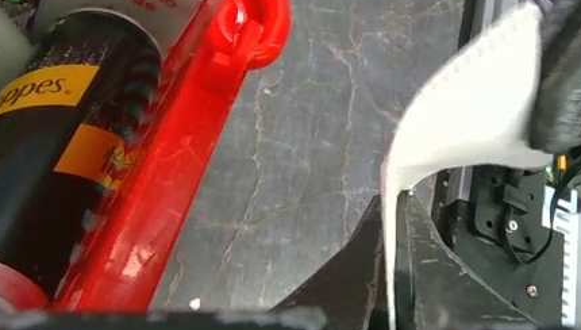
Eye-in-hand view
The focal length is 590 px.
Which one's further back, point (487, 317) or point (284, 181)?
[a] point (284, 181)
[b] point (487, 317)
[a]
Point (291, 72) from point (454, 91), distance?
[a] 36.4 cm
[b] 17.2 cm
[a]
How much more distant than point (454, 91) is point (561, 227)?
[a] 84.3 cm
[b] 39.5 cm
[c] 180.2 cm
[b]
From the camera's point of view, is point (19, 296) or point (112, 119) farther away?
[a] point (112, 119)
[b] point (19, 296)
[a]
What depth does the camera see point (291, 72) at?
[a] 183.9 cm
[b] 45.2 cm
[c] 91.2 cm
[b]
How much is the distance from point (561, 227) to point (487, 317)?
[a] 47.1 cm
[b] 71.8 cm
[a]
